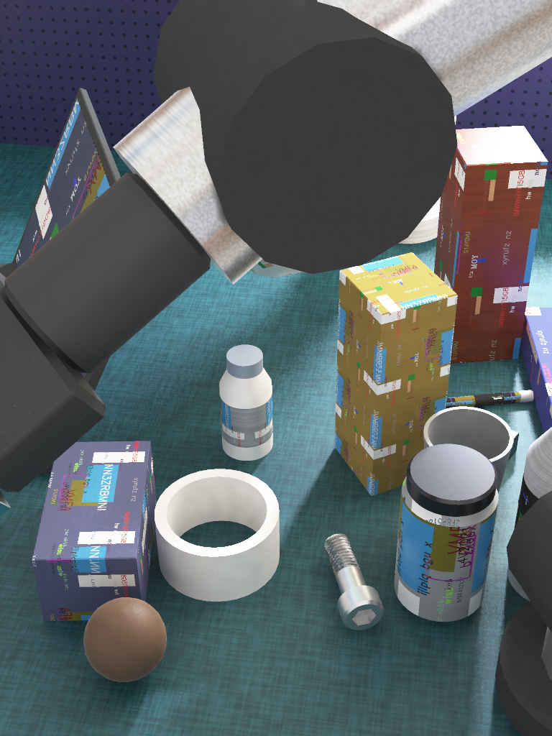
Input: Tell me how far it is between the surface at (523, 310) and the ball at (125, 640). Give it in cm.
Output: 50.1
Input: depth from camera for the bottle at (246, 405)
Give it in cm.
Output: 91.4
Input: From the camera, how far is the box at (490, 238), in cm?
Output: 97.8
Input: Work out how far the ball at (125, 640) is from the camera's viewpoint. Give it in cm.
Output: 73.4
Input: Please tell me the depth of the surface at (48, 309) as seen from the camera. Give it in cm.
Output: 44.7
